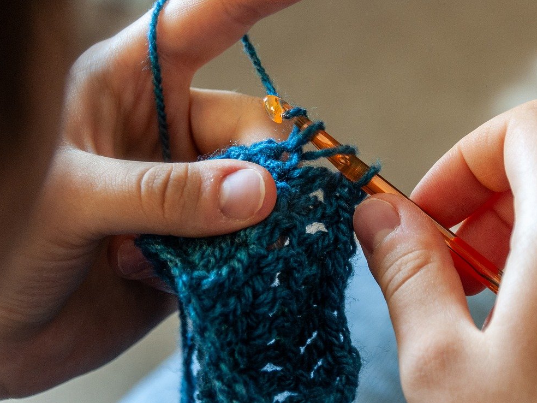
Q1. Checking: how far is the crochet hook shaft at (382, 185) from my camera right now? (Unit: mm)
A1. 185

